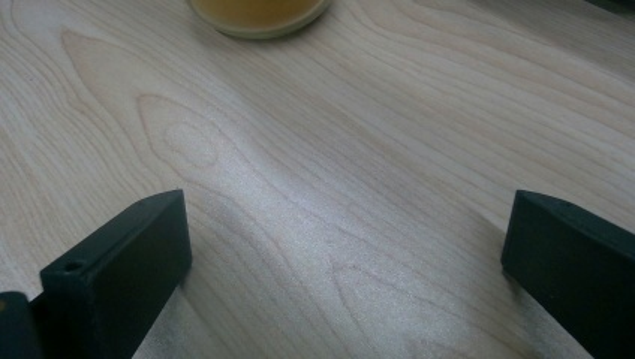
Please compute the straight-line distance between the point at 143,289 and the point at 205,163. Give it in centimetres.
Roughly 4.8 cm.
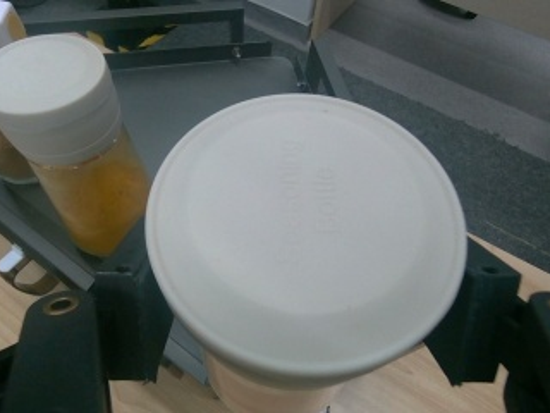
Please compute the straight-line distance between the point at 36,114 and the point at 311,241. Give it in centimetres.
Roughly 13.1 cm.
